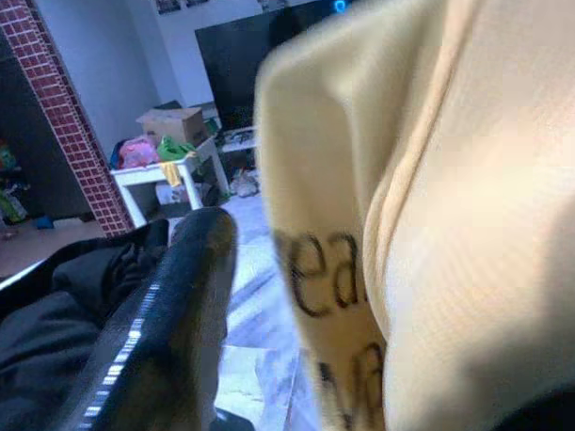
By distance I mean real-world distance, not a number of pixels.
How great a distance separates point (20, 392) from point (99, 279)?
0.137 meters

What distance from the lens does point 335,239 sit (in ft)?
0.319

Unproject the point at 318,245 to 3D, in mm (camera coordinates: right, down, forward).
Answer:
(8, 8, 97)

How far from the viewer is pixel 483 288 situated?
0.060m

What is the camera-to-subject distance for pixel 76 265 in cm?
49.1

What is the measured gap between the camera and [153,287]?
0.220 feet

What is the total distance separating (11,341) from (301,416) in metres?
0.713

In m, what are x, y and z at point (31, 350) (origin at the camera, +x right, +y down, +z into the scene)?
(-0.286, 0.151, 0.427)

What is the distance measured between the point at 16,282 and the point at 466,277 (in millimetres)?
606

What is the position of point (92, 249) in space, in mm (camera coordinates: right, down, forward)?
(-272, 48, 531)

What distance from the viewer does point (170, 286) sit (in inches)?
2.64

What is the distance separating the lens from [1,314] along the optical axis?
0.499 m

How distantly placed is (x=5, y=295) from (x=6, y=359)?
119 millimetres

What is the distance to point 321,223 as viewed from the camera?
3.82 inches

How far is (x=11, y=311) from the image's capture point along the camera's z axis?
50.3cm

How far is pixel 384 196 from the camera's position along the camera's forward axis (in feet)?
0.274
